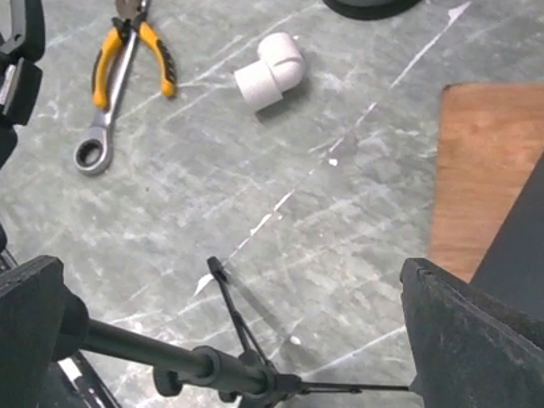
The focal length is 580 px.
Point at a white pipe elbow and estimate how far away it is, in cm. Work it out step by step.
Pixel: (270, 76)
Opposite edges: (243, 95), (296, 46)
Apparent size = sqrt((296 - 243)**2 + (95 - 46)**2) = 72 px
Physical size ~ 6.0 cm
Depth = focal length * physical size / apparent size = 580 * 6.0 / 72 = 48.3 cm
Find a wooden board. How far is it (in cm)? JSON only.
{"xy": [500, 118], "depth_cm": 41.9}
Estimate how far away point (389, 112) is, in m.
0.462
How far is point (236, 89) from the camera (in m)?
0.515
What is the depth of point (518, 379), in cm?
8.3
